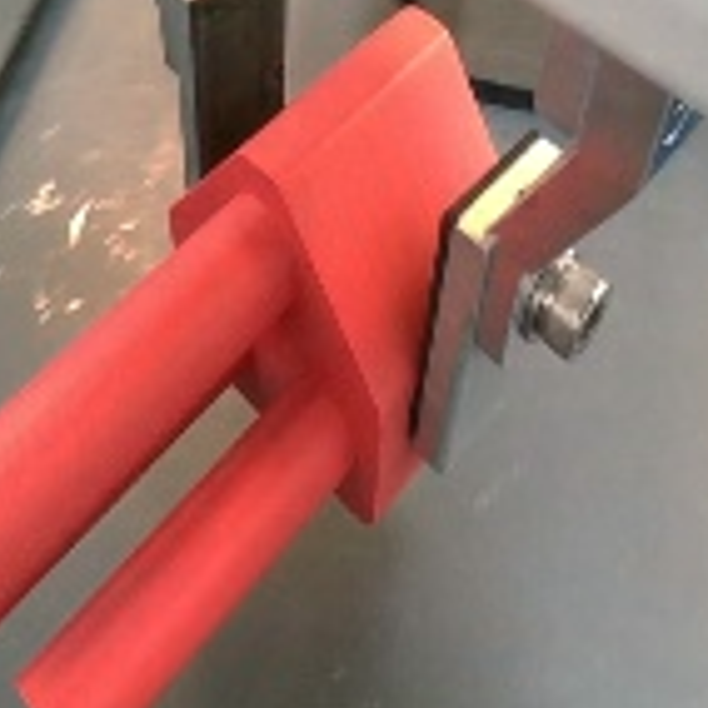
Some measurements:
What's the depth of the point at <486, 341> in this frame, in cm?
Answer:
12.2
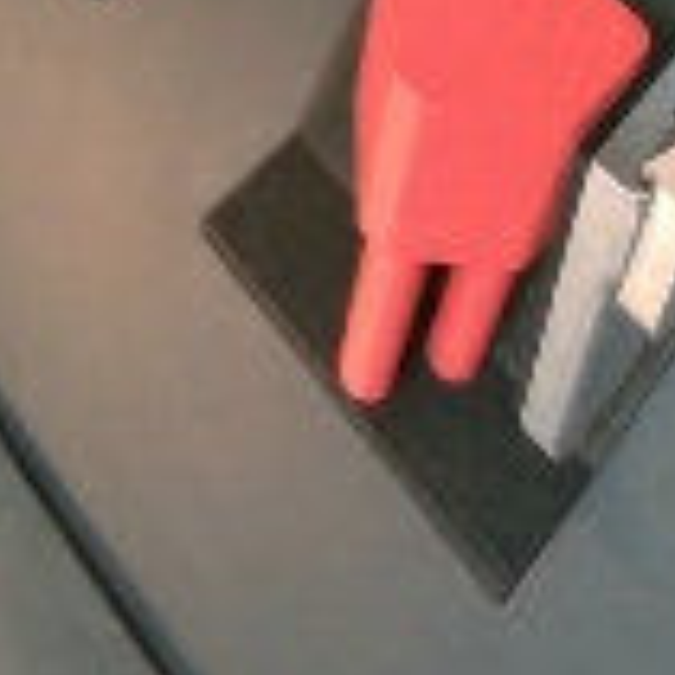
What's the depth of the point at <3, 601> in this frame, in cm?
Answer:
36.1
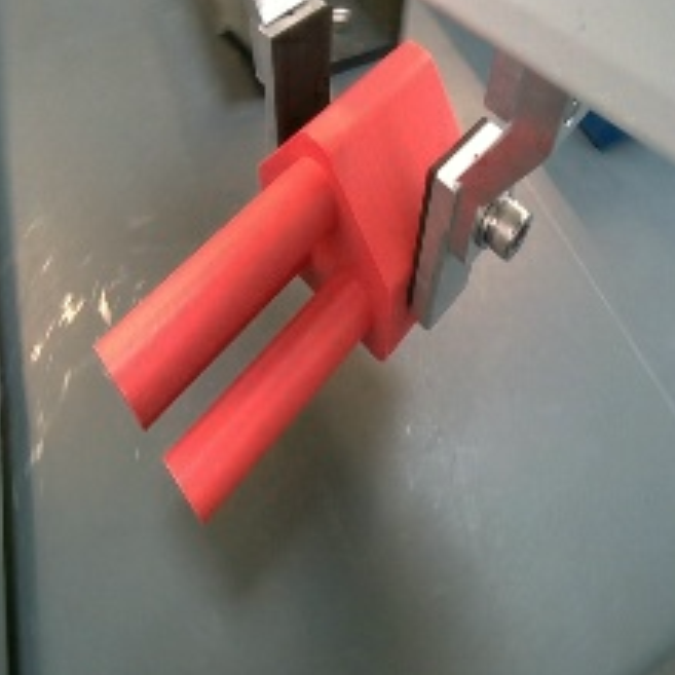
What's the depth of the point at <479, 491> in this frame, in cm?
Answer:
18.3
